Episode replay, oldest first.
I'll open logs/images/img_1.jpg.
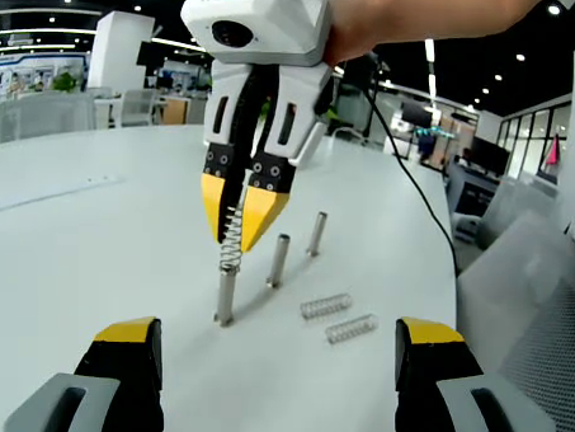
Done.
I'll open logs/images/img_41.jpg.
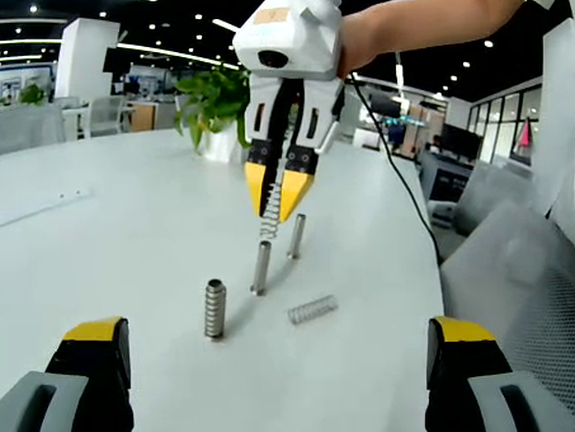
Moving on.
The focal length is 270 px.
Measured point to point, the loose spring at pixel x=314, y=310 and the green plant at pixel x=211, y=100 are 586 mm apart.
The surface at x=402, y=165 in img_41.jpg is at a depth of 1302 mm.
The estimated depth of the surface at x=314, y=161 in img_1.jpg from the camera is 927 mm.
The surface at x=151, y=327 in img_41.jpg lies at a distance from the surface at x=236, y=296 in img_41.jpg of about 91 mm.
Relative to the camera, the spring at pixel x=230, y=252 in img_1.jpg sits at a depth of 181 mm.
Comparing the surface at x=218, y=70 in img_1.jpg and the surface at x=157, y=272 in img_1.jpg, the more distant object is the surface at x=157, y=272 in img_1.jpg.
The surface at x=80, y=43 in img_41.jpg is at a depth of 3376 mm.
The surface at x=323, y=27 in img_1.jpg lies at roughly 126 mm from the camera.
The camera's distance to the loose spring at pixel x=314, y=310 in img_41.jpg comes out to 256 mm.
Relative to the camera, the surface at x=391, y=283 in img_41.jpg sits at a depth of 326 mm.
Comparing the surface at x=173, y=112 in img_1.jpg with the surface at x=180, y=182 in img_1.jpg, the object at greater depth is the surface at x=173, y=112 in img_1.jpg.
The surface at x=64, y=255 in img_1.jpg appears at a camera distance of 217 mm.
